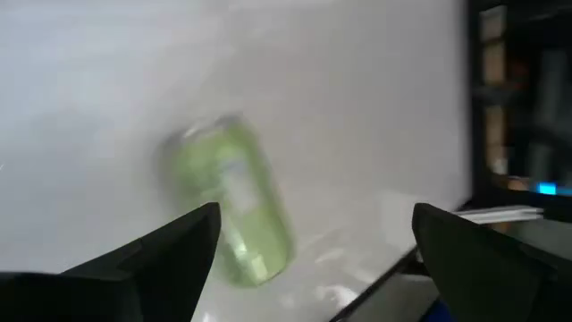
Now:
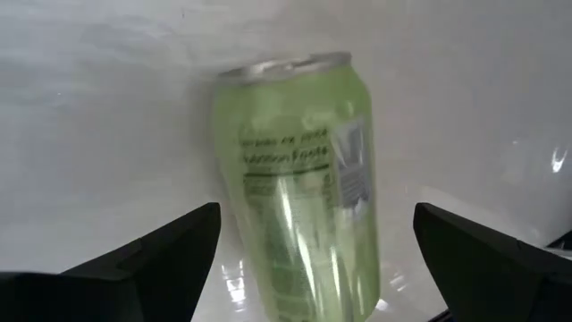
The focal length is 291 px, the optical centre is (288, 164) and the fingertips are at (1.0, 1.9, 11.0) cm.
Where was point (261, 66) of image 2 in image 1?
[192, 130]
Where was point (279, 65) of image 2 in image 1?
[200, 128]
